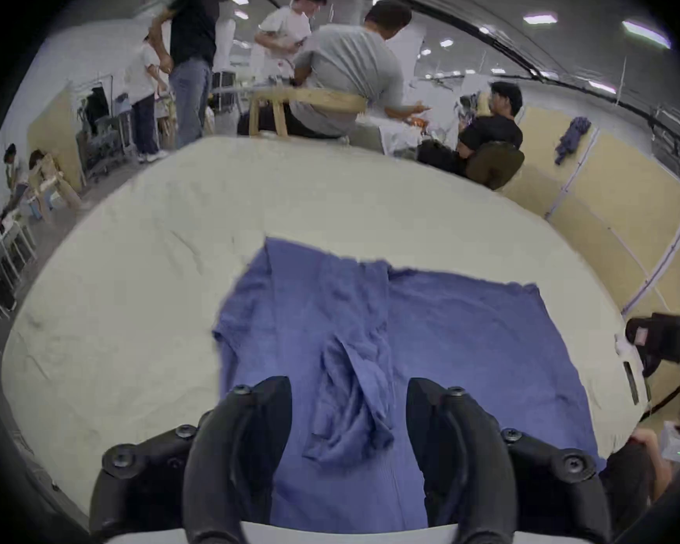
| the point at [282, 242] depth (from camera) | 30.6cm |
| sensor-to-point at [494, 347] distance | 25.5cm |
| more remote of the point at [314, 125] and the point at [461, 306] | the point at [314, 125] |
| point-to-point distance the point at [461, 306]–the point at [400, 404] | 18.3cm |
